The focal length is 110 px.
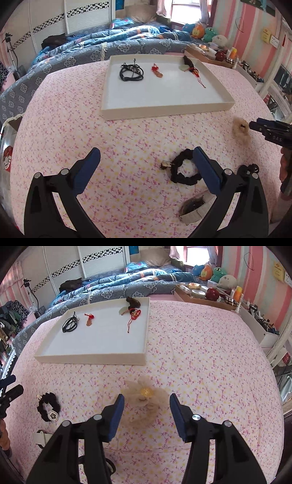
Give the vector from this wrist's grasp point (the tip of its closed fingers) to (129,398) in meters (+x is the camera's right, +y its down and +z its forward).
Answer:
(-0.028, 0.014, 0.044)

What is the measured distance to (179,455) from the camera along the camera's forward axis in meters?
0.12

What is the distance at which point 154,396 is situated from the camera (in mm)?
170

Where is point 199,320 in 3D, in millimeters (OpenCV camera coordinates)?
(156, -134, 286)

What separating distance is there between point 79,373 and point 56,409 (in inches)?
3.57

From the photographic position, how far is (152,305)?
33.5cm

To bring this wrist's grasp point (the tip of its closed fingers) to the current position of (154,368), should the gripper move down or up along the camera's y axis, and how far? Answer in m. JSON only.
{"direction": "up", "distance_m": 0.032}

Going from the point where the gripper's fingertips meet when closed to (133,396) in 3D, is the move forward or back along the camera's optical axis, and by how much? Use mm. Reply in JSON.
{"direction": "forward", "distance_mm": 43}

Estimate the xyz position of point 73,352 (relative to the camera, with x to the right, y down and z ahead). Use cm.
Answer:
(-18.2, -3.5, 23.7)

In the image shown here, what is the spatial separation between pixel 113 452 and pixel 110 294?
75.5 cm

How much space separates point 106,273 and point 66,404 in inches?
98.41

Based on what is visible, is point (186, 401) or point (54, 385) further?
point (54, 385)

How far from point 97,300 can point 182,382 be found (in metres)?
0.72

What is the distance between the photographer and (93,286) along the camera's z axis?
1.07 meters

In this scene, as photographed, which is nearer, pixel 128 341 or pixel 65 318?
pixel 128 341

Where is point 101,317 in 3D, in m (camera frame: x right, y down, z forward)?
(-0.140, -0.153, 0.312)

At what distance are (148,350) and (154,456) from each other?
190 mm

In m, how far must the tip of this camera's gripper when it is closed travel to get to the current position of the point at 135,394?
0.05

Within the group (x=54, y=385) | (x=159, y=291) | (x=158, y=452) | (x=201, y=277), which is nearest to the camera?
(x=158, y=452)

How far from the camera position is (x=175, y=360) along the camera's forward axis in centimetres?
20.9

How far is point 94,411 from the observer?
16.0 centimetres

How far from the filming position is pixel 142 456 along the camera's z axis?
0.396ft

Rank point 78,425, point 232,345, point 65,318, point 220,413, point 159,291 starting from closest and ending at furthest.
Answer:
point 78,425 < point 220,413 < point 232,345 < point 65,318 < point 159,291

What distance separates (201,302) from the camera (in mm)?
410

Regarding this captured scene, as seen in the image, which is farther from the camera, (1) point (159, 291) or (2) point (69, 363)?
(1) point (159, 291)

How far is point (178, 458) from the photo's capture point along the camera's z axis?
115 mm

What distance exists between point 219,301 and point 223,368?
451 mm
